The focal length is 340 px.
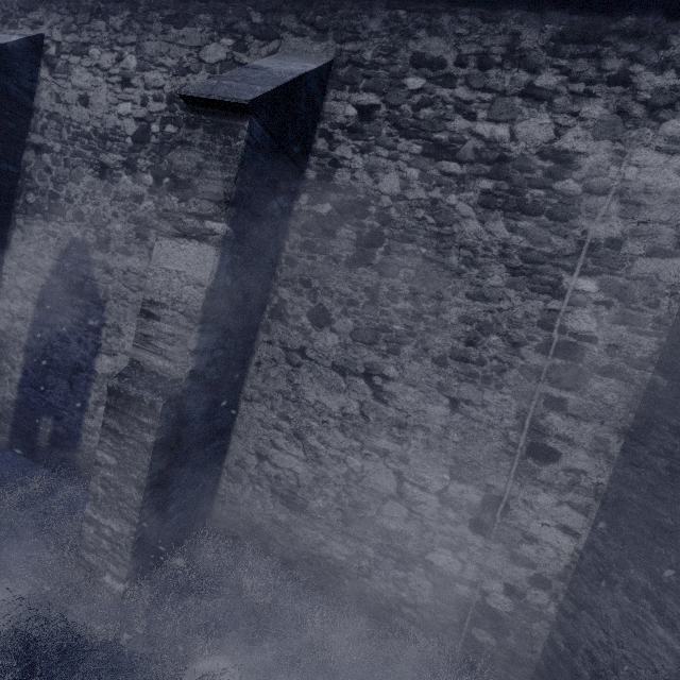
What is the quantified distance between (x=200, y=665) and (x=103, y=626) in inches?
35.0

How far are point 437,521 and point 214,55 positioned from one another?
5789mm

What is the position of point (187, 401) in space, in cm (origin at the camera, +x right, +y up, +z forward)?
(-141, -56, 314)

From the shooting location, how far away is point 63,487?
4449 millimetres

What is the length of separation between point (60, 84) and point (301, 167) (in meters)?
3.91

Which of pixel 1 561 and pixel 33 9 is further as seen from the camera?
pixel 33 9

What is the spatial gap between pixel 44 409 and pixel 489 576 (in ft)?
20.1

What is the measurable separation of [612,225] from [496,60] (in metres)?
1.89

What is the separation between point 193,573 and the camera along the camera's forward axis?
11.4 ft

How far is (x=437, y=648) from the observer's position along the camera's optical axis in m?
3.51

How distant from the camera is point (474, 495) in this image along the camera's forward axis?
339 cm

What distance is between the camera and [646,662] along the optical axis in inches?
102

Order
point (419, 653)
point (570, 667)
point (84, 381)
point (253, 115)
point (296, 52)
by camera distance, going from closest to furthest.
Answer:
1. point (253, 115)
2. point (570, 667)
3. point (419, 653)
4. point (296, 52)
5. point (84, 381)

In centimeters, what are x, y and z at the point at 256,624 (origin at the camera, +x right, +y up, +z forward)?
(-82, -279, 334)

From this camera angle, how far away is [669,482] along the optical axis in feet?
8.80

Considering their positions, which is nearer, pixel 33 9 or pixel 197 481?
pixel 197 481

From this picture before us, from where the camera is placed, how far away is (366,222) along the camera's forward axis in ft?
11.8

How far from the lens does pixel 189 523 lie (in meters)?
3.84

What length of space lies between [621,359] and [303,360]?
3.02m

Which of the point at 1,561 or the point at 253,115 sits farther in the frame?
the point at 1,561

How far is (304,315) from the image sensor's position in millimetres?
3809

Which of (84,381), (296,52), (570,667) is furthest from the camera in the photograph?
(84,381)

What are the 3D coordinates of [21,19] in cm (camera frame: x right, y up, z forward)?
(-448, 451, 479)
